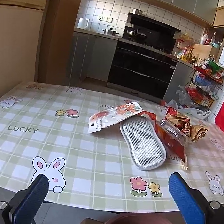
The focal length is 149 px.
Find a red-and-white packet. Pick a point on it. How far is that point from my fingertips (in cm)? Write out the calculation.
Where the fingertips would meet: pixel (107, 170), depth ≈ 13.1 cm
Red-and-white packet: pixel (116, 117), depth ≈ 42.2 cm
Ahead = object depth − fingertip depth = 42.2 − 13.1 = 29.1 cm
Right of the fingertips ≈ 2.5 cm
Down from the fingertips ≈ -7.5 cm
Distance = √(ahead² + right² + down²) = √(29.1² + 2.5² + (-7.5)²) = 30.2 cm
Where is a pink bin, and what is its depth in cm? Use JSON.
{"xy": [157, 222], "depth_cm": 36.7}
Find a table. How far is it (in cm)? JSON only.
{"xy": [16, 140], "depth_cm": 32.9}
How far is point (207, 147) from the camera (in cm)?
53.7
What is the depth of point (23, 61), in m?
0.602
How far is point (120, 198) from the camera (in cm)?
27.8
